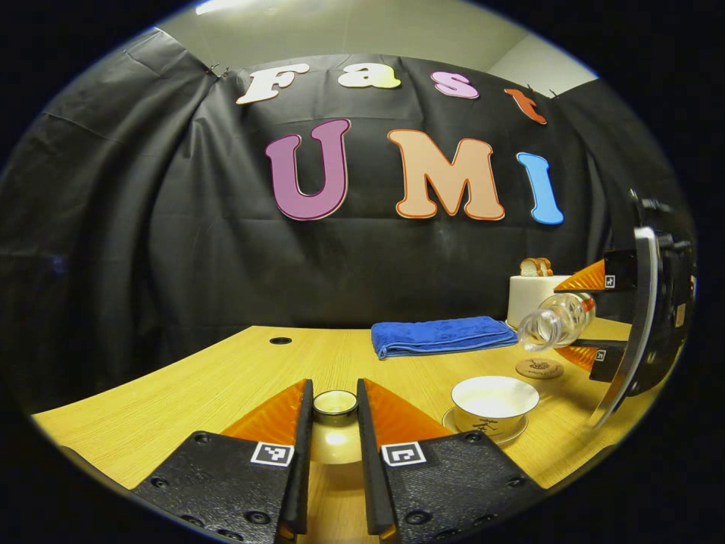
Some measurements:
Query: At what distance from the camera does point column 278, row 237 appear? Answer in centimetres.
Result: 65.3 cm.
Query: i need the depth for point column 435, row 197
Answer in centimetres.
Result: 62.0 cm.
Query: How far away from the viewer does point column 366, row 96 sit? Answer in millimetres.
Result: 621 mm.
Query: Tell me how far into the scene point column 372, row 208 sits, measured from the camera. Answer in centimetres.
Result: 63.4 cm.
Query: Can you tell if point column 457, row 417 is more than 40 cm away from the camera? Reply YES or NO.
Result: NO.
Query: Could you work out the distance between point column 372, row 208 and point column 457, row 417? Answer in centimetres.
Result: 57.8 cm.
